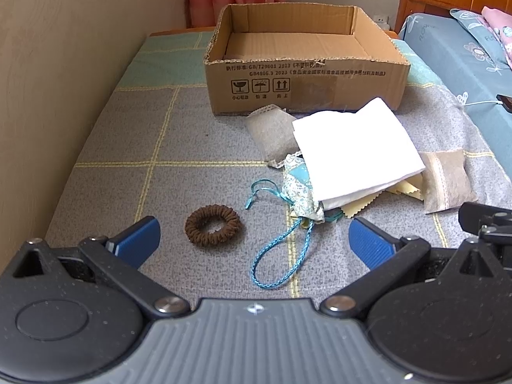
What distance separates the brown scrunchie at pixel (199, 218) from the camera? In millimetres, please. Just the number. 245
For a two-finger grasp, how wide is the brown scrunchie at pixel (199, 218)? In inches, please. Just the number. 1.9
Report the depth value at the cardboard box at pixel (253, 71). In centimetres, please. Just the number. 31.3
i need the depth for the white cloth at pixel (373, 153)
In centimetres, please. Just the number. 25.6
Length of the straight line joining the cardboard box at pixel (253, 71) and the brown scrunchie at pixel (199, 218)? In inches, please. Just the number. 6.6
